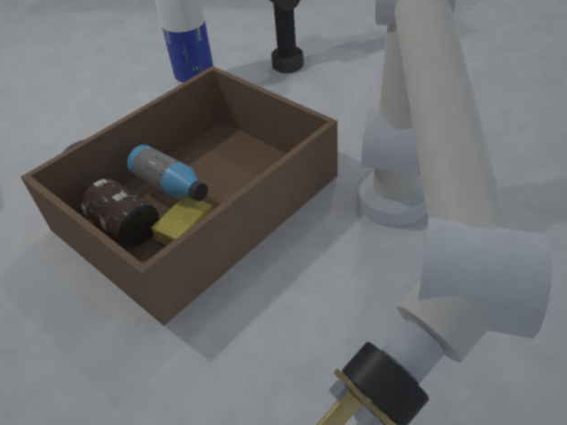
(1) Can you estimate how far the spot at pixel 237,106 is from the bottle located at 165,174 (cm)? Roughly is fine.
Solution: Approx. 24 centimetres
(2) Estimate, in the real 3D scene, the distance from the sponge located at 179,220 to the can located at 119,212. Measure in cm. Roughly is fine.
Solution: Approx. 9 centimetres
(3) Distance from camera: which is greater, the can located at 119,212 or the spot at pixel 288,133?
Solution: The spot at pixel 288,133
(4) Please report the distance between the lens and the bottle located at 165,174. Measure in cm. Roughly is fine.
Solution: Approx. 85 centimetres
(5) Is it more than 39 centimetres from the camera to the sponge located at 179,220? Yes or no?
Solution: Yes
